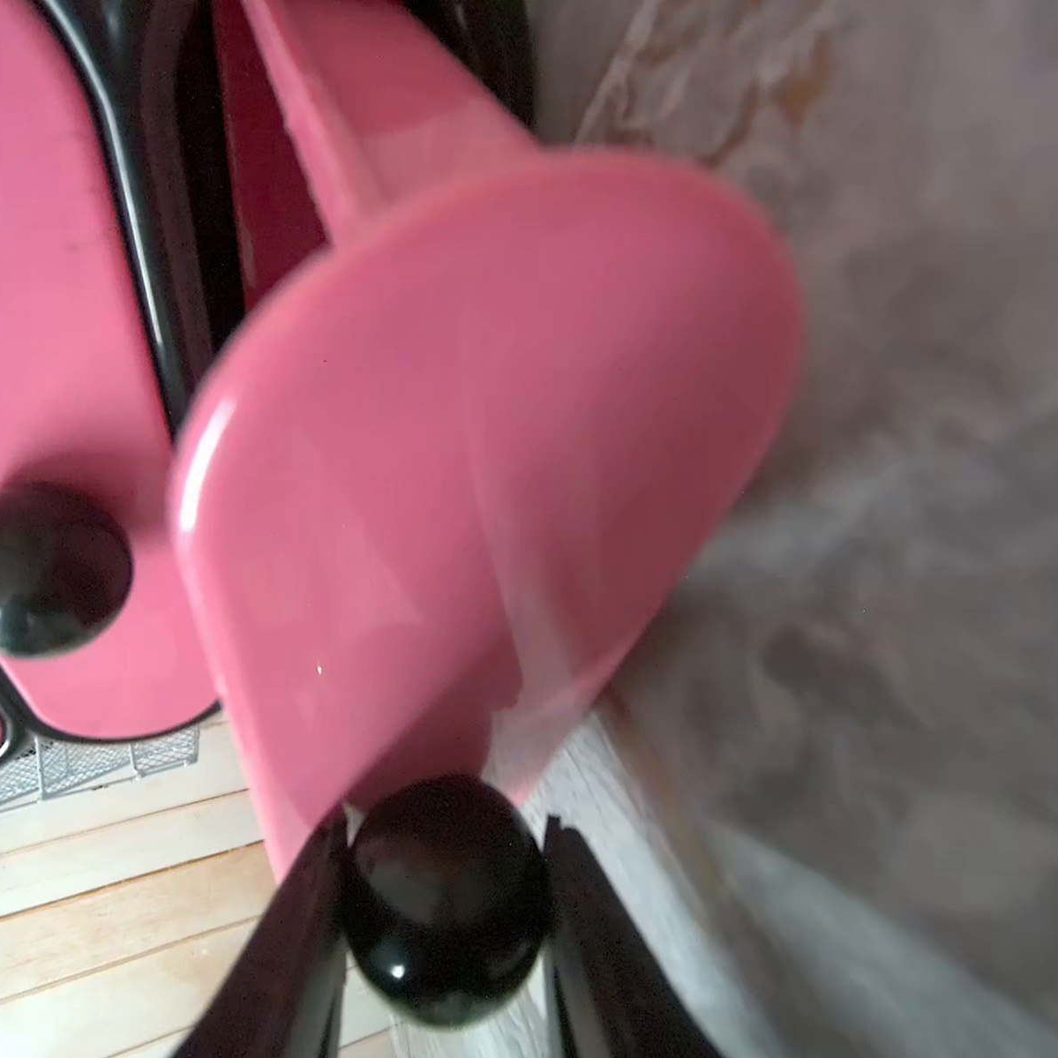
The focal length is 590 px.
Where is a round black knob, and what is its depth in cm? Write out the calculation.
Location: (444, 891)
Opposite edges: (349, 943), (543, 859)
Apparent size = √((543 − 349)² + (943 − 859)²) = 211 px
True size ≈ 2.5 cm
Depth = focal length × true size / apparent size = 590 × 2.5 / 211 = 7.0 cm
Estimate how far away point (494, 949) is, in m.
0.070
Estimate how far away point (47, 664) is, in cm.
15.3
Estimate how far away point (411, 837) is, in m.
0.075
